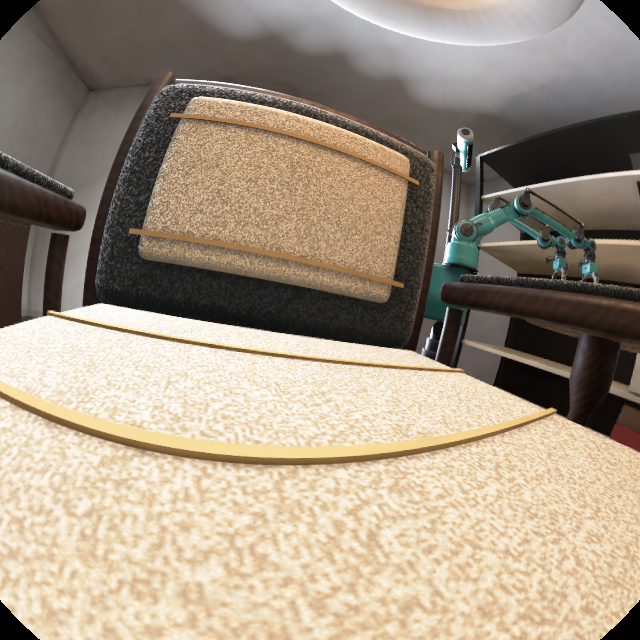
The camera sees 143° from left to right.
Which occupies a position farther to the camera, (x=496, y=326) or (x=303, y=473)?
(x=496, y=326)

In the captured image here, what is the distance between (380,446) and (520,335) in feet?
8.336

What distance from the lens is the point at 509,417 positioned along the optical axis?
21.6 cm

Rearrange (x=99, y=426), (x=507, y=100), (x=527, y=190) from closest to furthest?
(x=99, y=426), (x=527, y=190), (x=507, y=100)

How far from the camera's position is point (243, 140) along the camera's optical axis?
19.73 inches

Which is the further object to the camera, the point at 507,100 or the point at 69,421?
the point at 507,100

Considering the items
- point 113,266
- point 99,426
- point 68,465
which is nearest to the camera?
point 68,465

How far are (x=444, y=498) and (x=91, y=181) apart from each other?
3.107 meters

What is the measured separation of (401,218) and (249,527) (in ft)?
2.427

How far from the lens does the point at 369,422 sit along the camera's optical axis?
0.180 meters

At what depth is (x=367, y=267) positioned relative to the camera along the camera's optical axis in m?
0.649

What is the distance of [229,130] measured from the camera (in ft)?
1.591

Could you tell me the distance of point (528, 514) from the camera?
74 mm

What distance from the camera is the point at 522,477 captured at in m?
0.108

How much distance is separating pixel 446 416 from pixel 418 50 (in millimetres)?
2297

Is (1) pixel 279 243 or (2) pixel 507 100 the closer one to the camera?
(1) pixel 279 243

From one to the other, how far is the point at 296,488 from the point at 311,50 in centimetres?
250.0

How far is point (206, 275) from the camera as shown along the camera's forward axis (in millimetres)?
549

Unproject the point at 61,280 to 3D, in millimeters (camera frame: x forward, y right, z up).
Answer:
(395, -636, 97)

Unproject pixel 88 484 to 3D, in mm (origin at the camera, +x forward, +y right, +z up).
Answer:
(55, -90, -64)

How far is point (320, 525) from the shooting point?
0.078 meters

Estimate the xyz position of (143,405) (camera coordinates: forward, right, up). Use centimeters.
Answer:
(12.7, -11.0, -5.3)

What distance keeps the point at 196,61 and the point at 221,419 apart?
9.485ft
